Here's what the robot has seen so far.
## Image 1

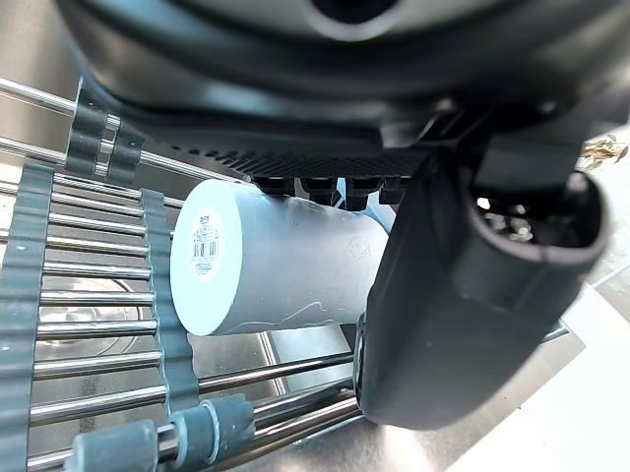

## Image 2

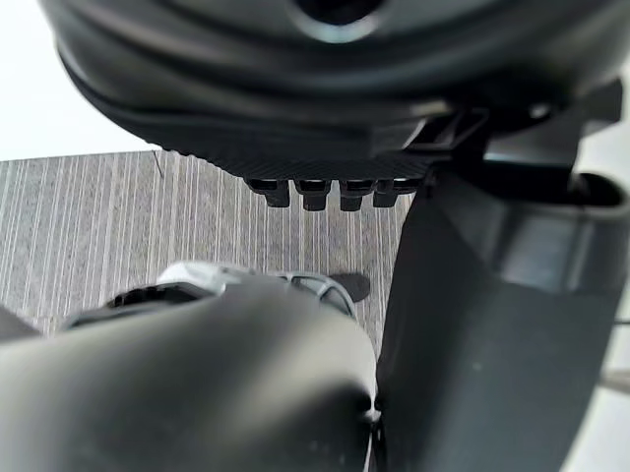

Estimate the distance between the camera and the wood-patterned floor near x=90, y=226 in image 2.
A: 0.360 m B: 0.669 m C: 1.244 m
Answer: B
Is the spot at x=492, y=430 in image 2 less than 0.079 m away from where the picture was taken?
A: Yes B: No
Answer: A
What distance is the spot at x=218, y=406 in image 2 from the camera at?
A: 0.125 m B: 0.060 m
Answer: B
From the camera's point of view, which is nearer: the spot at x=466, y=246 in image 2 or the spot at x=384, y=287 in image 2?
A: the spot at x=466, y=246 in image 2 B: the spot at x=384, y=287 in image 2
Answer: A
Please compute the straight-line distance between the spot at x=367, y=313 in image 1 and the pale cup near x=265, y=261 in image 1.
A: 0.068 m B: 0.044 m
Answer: B
